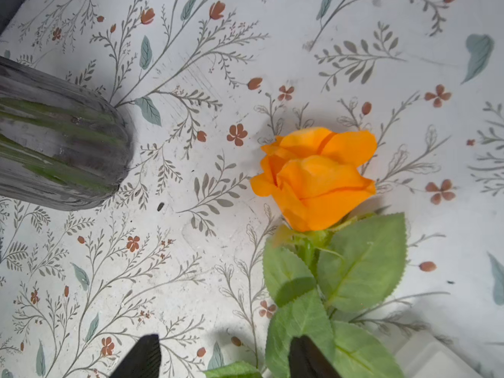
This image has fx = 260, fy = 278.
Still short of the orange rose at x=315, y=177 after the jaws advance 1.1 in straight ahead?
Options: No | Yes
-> Yes
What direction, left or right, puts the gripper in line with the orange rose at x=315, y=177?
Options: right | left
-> right
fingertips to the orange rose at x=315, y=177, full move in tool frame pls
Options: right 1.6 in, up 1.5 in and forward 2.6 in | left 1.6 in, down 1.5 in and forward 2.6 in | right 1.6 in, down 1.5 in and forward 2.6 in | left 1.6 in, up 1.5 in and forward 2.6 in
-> right 1.6 in, up 1.5 in and forward 2.6 in
